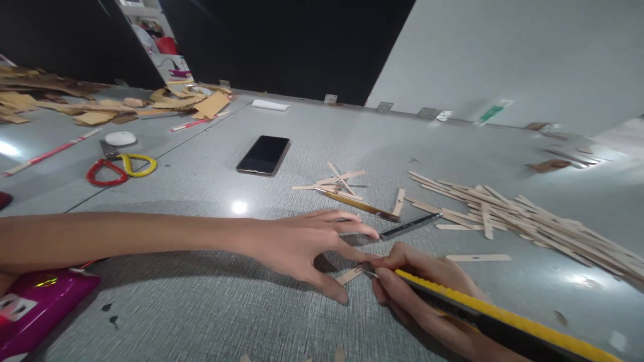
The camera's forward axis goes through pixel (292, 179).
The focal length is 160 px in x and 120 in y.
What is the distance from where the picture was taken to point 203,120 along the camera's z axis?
0.477 m

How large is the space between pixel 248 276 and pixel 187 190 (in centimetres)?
20.2

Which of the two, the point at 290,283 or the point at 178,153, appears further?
the point at 178,153

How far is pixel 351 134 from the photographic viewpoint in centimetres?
48.1

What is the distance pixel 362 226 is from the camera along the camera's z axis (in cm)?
21.4

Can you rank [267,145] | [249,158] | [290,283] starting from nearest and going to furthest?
1. [290,283]
2. [249,158]
3. [267,145]

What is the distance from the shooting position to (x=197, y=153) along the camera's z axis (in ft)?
1.197

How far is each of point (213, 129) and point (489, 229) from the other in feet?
2.079

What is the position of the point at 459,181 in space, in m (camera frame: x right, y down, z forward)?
(0.351, 0.006, 0.343)

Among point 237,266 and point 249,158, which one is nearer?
point 237,266

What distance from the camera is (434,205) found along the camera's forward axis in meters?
0.290

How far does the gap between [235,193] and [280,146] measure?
0.181 meters

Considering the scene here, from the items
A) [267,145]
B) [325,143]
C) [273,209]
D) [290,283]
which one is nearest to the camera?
[290,283]

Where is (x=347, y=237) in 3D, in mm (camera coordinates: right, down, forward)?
(79, 111, 235)

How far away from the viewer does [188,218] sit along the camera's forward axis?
0.186m

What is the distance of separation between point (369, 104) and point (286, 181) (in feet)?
2.020

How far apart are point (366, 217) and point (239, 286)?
0.211 meters

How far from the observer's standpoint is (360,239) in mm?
233

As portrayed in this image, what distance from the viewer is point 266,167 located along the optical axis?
1.073ft

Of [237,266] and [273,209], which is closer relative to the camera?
[237,266]

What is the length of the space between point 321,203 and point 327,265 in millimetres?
117

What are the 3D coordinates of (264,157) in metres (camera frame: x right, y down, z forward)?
(-0.060, -0.062, 0.347)

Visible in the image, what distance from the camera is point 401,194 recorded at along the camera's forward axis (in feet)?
0.997
